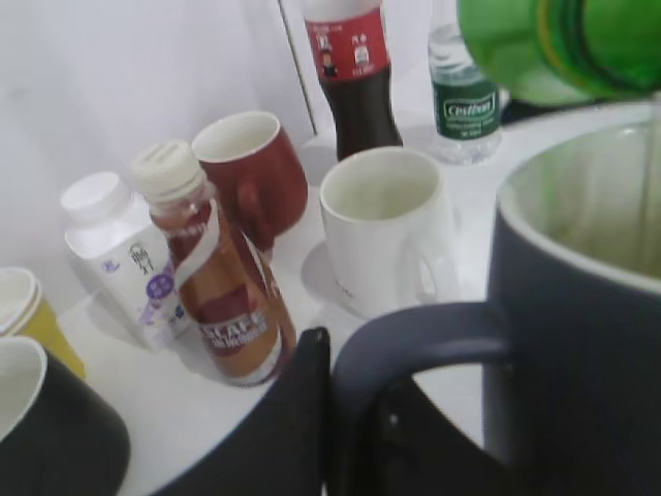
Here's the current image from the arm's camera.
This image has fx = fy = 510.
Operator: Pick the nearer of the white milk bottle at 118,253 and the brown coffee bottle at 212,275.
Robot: brown coffee bottle
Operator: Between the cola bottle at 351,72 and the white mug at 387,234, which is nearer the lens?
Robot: white mug
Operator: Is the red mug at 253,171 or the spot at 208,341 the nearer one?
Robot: spot at 208,341
